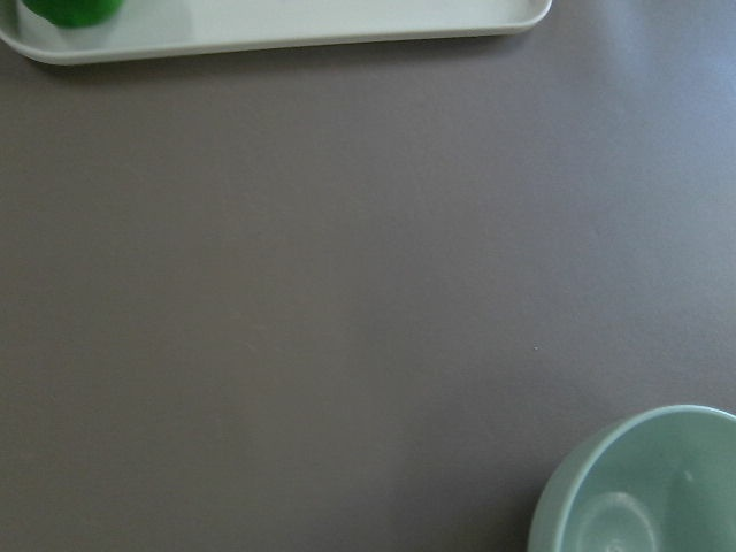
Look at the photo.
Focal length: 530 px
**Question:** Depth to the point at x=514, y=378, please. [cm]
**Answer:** 24.8 centimeters

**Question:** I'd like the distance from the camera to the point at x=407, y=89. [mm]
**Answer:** 277 millimeters

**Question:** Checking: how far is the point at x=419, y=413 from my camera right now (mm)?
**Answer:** 235 millimeters

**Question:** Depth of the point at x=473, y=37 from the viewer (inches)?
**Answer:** 11.8 inches

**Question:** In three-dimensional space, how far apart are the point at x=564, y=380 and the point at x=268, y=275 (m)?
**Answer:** 0.146 meters

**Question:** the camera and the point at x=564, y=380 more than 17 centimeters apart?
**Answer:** yep

